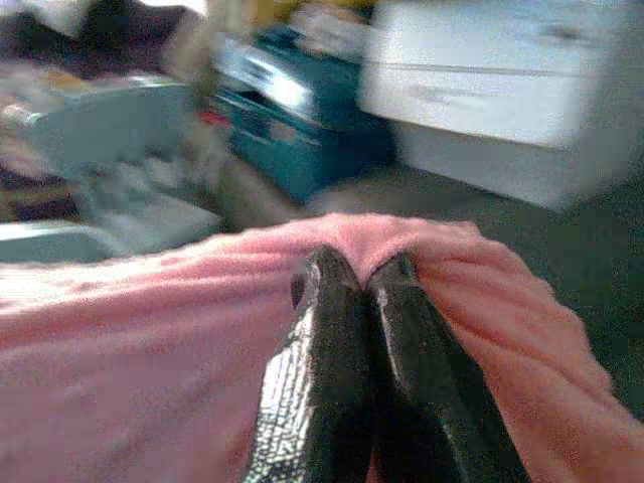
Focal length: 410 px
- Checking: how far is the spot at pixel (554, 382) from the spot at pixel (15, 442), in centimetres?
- 12.5 cm
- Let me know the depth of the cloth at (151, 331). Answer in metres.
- 0.105 m
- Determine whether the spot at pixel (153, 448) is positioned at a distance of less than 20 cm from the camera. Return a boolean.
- true
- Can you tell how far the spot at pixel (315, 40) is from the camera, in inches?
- 36.7 in
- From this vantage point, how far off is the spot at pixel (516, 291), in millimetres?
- 120 mm
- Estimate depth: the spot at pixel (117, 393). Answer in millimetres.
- 96 mm
